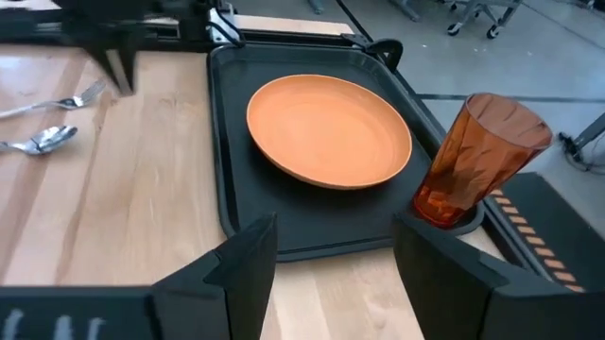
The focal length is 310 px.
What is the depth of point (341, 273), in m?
0.328
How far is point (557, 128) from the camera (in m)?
2.459
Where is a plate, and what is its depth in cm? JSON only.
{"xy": [331, 132], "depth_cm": 47.7}
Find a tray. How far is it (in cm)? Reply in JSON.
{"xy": [335, 222], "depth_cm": 36.9}
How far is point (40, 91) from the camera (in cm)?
42.0
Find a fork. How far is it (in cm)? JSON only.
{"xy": [72, 103], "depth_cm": 41.3}
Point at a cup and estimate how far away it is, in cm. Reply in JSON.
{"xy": [496, 137], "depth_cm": 28.0}
